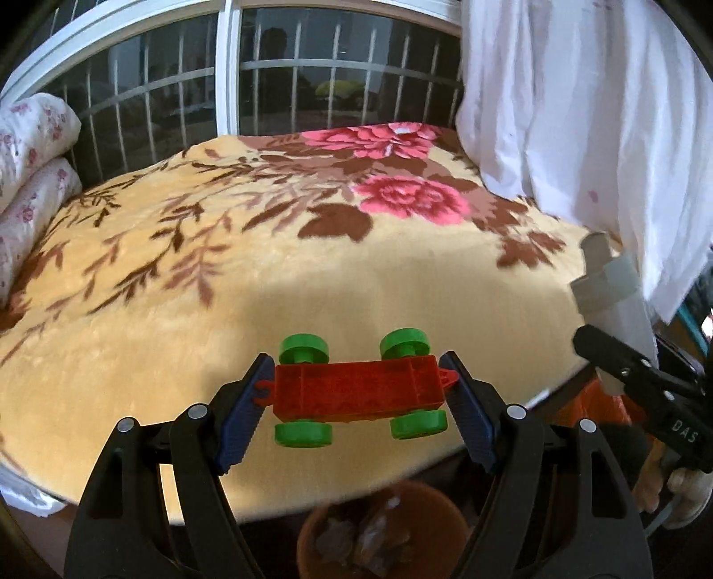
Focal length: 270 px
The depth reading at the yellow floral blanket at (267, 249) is 0.30 meters.
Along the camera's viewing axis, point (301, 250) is 0.31 meters out.
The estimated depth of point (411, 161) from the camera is 0.56 meters.
